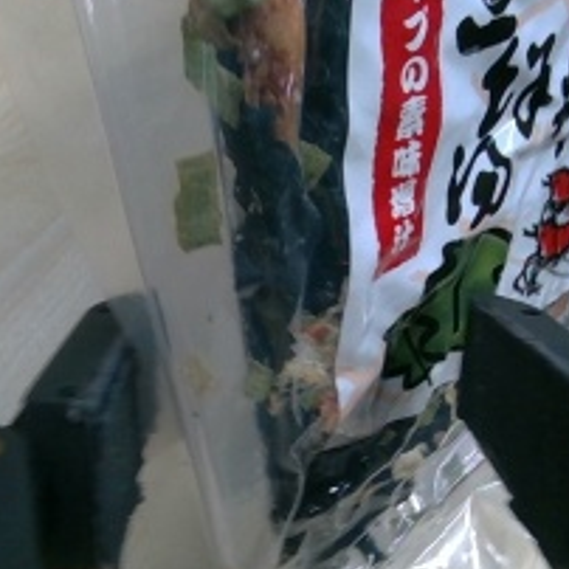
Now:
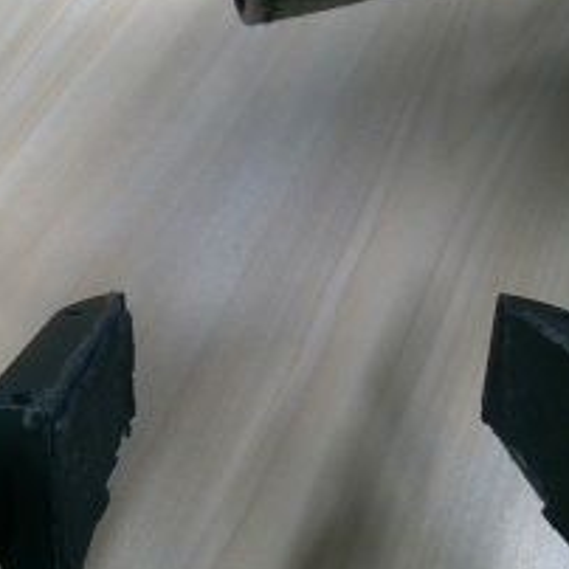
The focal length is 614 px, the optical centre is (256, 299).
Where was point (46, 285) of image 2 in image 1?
out of view
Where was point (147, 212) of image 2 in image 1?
out of view
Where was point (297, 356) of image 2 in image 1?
out of view
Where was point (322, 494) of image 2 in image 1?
out of view
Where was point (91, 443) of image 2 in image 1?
on the gripper
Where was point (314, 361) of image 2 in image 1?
out of view
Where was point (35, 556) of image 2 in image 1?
on the gripper
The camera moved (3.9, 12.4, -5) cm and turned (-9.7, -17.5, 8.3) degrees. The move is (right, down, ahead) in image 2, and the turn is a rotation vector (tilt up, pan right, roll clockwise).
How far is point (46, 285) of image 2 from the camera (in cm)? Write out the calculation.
Match in image 1: out of view, so can't triangulate
Depth ≈ 16.7 cm
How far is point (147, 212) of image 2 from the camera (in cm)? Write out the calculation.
Match in image 1: out of view, so can't triangulate
Depth ≈ 17.5 cm
